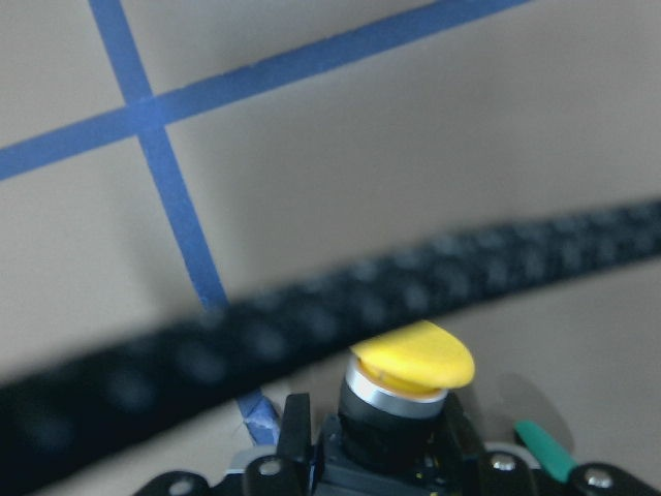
Depth to the surface at [54, 241], please. The depth is 17.0 centimeters.
Work out how far the surface at [167, 411] is from the camera's viewpoint. I'd say 14.2 centimeters.
Estimate the camera's range to the surface at [209, 261]. I'd say 17.1 centimeters.
